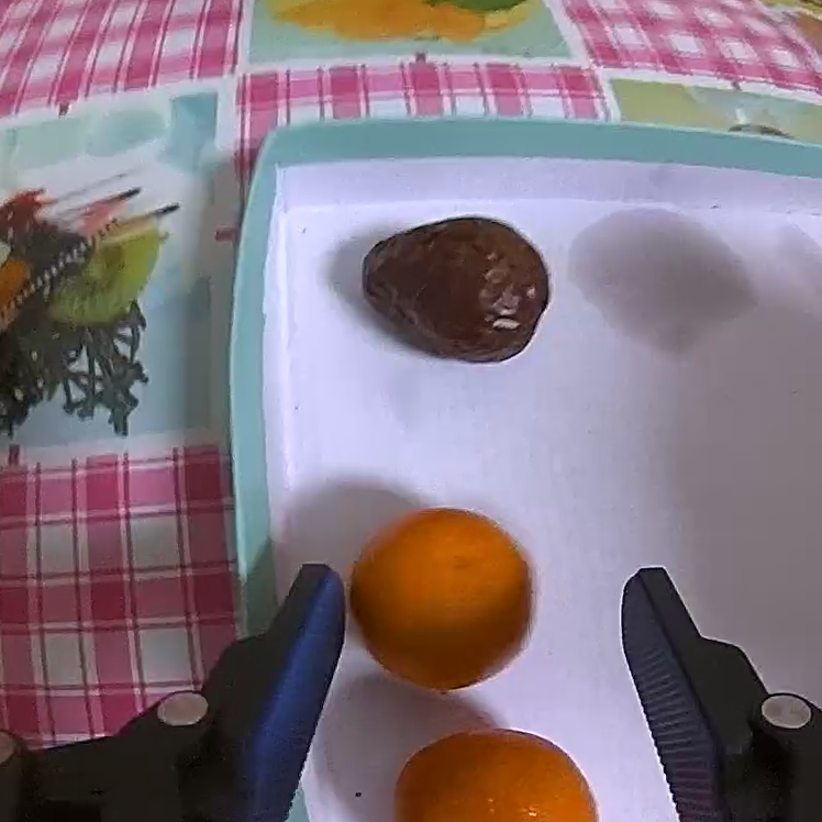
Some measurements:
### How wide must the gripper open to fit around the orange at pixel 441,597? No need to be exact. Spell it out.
Three centimetres.

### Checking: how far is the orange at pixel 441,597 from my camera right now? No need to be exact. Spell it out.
Eleven centimetres.

